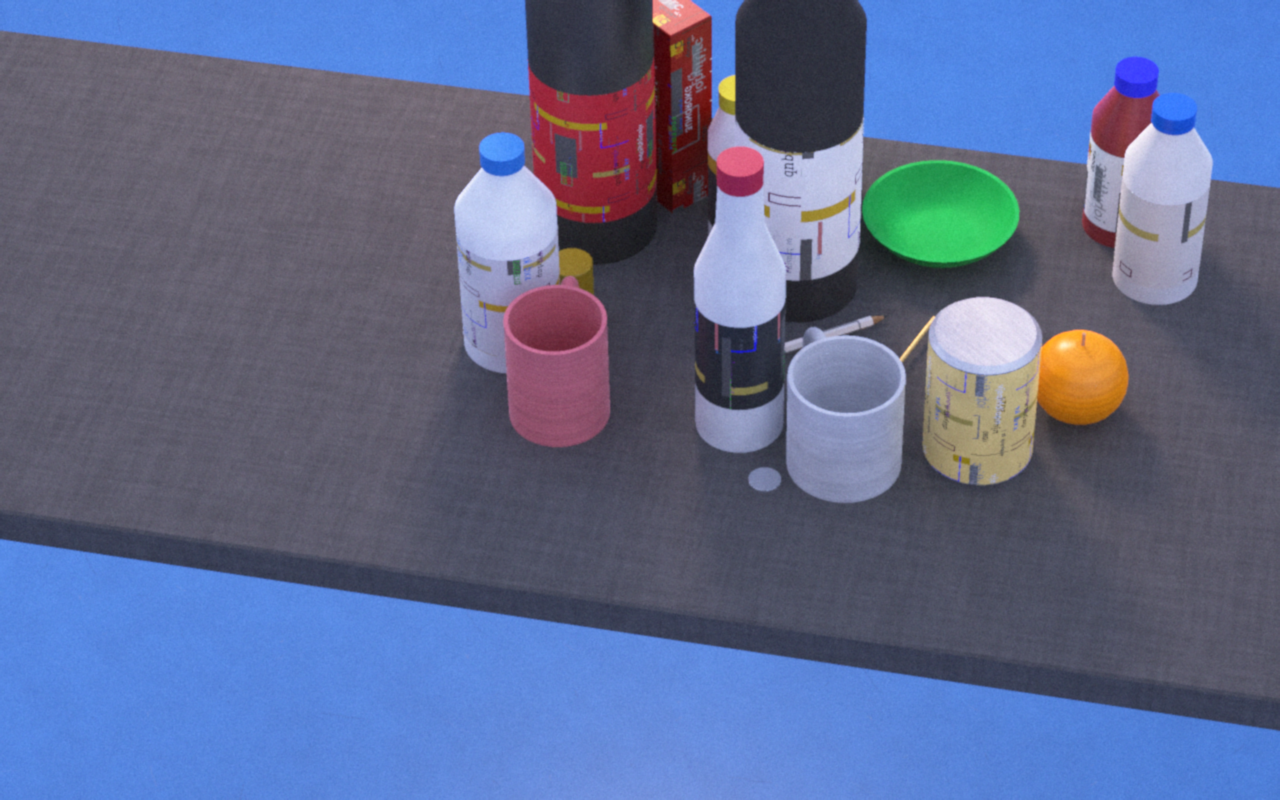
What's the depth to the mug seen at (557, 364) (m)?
2.23
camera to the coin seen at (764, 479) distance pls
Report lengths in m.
2.25
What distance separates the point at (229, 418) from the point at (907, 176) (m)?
0.53
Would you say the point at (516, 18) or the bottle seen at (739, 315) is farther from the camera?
point at (516, 18)
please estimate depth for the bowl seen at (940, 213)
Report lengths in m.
2.44
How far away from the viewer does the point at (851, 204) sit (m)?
2.32
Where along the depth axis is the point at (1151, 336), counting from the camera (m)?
2.35
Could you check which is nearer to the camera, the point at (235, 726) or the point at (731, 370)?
point at (731, 370)
